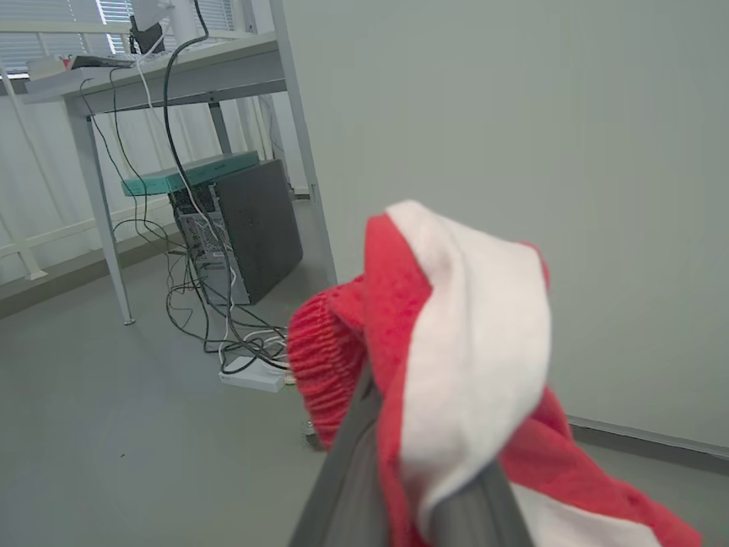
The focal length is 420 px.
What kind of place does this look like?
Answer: It looks like an indoor office or lab space with a smooth grey floor.
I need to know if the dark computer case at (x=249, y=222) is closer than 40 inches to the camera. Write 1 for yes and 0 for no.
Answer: 0
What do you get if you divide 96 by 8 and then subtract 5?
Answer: You get 7, since 96 divided by 8 is 12 and 12 minus 5 is 7.
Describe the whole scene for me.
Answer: A gripper holds up a bunched red and white cloth item in the foreground. Behind it is a large plain pale panel, and to the left there is a desk with a dark computer case and a tangle of cables beneath it. Window blinds and a white railing are visible at the upper left.
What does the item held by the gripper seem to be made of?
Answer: It seems to be made of soft fabric, with a ribbed knit part.
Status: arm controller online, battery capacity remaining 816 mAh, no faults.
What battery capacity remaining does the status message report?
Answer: 816 mAh
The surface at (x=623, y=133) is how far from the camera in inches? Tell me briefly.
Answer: Depth: 20.1 inches.
